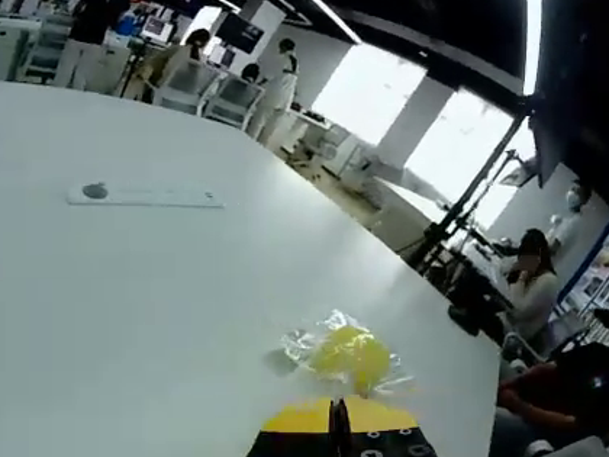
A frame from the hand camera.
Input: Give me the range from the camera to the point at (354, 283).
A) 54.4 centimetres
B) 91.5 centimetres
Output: A)
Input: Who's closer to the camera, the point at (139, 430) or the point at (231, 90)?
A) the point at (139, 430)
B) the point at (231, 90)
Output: A)
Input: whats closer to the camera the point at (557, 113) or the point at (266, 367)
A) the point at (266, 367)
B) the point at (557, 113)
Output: A)
